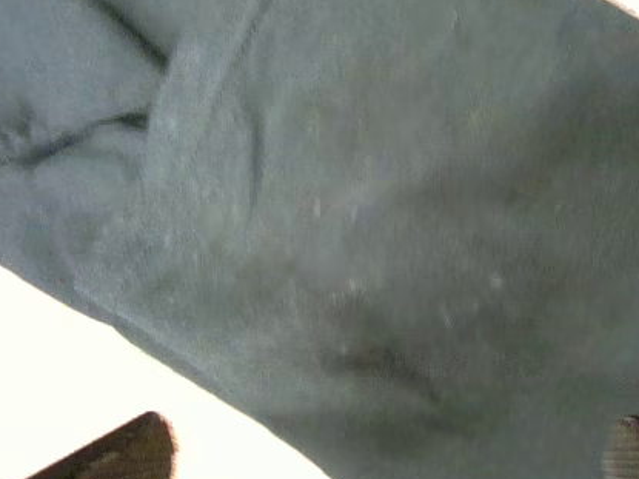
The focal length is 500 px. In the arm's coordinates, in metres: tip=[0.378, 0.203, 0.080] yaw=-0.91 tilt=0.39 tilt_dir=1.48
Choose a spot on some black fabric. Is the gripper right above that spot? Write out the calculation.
Black fabric: at (458, 224)
Going straight down, the gripper lands at: (463, 316)
Gap right in the picture ≈ -0.003 m
Gap up in the picture ≈ 0.033 m
Picture right, in the arm's axes = (cos(yaw), sin(yaw)) = (cos(-0.91), sin(-0.91)) = (0.614, -0.790)
Picture up, in the arm's axes = (-sin(yaw), cos(yaw)) = (0.790, 0.614)
Move = gap right × picture right + gap up × picture up = -0.003 × (0.614, -0.790) + 0.033 × (0.790, 0.614) = (0.024, 0.023) m
New position = tip + move = (0.378, 0.203) + (0.024, 0.023) = (0.402, 0.226) m
Length of the move = √(0.024² + 0.023²) = 0.033 m
Lined up (within 0.02 m)? 0.033 ≥ 0.02, so no
